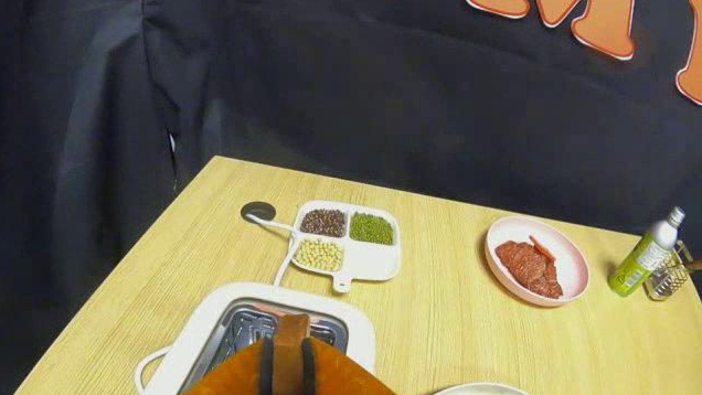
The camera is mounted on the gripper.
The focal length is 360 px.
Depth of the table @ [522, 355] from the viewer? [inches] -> 15.3 inches or so.
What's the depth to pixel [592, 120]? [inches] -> It's roughly 24.0 inches from the lens.
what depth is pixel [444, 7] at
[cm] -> Pixel [444, 7] sits about 55.7 centimetres away.
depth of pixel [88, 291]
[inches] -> The camera is 28.3 inches from pixel [88, 291].
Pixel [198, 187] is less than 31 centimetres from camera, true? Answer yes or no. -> No.
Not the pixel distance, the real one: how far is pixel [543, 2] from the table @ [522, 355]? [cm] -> About 64.6 centimetres apart.
